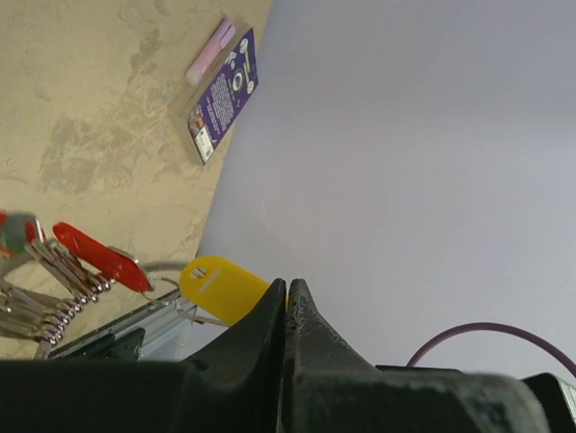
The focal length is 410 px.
Given 130 centimeters, is the spot at column 410, row 10 nearer the camera than that?
yep
Given 32 centimeters, is the spot at column 503, row 174 nearer the camera than that?
nope
Given 100 centimeters, is the spot at column 571, row 38 nearer the camera than that?
yep
Given 200 centimeters, is the spot at column 156, row 269 nearer the camera than that?
yep
Given 90 centimeters, is the spot at column 180, row 58 nearer the camera than that?
yep
